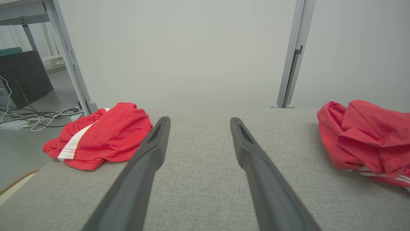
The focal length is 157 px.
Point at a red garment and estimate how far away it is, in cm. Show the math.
Pixel: (99, 134)
Edge pixels: (48, 155), (150, 123)
Size in pixels = sqrt((150 - 48)^2 + (155 - 123)^2) = 107 px
Real size ≈ 20.4 cm
Depth = focal length * real size / size in pixels = 157 * 20.4 / 107 = 29.9 cm
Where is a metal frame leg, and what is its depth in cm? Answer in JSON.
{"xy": [66, 54], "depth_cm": 77.6}
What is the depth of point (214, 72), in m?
0.697
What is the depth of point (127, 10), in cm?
61.5
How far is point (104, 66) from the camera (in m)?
0.739
